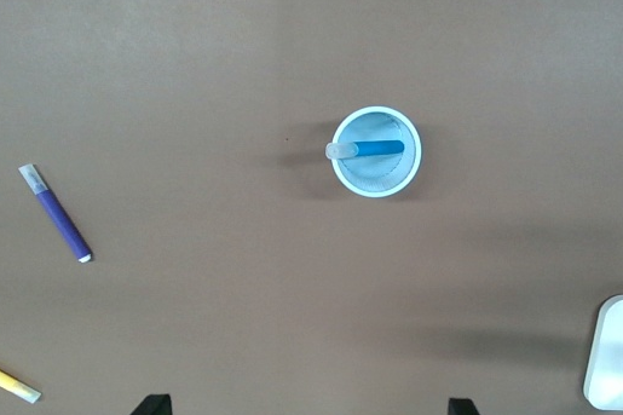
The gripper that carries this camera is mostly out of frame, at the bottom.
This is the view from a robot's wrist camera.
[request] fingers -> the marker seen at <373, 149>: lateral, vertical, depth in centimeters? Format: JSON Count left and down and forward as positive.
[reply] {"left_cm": -4, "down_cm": -12, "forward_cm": 35}
